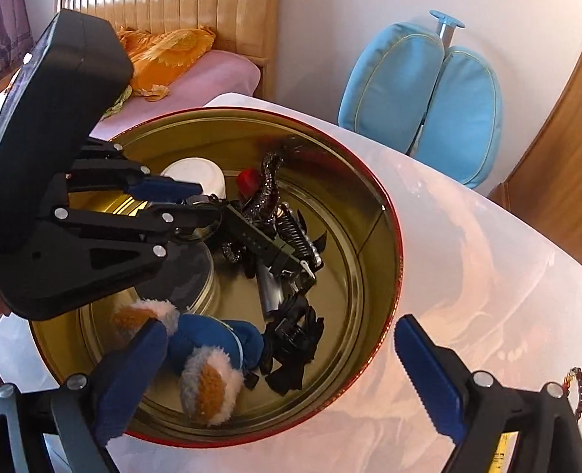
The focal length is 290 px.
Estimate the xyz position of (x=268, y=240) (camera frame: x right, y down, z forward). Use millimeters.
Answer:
(-16, 3, 208)

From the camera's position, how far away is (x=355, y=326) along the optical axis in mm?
224

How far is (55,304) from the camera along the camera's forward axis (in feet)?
0.264

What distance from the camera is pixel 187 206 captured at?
0.171 meters

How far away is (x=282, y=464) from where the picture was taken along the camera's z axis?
0.163 meters

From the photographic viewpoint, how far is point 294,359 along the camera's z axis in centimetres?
19.4

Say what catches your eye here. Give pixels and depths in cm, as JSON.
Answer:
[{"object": "tin", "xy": [389, 216], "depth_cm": 19.6}, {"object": "table", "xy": [494, 264], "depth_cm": 27.6}, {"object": "blue padded chair", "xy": [423, 88], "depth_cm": 59.2}, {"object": "blue plush toy", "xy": [208, 350], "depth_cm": 13.3}, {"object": "strap", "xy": [261, 238], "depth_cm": 20.9}]

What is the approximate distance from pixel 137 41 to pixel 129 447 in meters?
1.409

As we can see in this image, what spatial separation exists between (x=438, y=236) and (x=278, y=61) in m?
1.092

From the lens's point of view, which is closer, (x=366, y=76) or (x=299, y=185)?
(x=299, y=185)

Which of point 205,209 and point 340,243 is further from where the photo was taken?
point 340,243

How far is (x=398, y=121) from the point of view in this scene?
666mm

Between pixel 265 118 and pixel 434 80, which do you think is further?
pixel 434 80

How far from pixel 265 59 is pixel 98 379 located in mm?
1152

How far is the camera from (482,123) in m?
0.561

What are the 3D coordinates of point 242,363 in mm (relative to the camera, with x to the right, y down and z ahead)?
(-31, 82, 174)

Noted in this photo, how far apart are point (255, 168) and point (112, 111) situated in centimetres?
76.3

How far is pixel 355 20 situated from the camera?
2.636 ft
